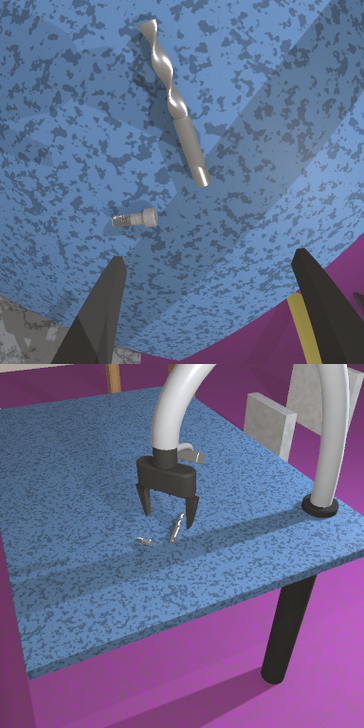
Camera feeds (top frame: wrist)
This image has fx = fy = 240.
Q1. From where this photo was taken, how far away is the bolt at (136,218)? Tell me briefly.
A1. The bolt at (136,218) sits about 19.1 cm away.

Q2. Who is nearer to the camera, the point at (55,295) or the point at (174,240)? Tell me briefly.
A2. It looks like the point at (174,240) is nearer.

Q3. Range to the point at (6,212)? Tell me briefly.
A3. About 20.6 cm from the camera.

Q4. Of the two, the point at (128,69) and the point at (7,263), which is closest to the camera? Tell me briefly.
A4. Should be the point at (128,69).

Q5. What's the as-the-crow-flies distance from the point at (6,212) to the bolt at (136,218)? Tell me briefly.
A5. My estimate is 14.7 cm.

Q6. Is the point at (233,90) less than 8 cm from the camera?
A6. Nope

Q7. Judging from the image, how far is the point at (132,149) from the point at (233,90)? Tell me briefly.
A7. They're about 8.2 cm apart.

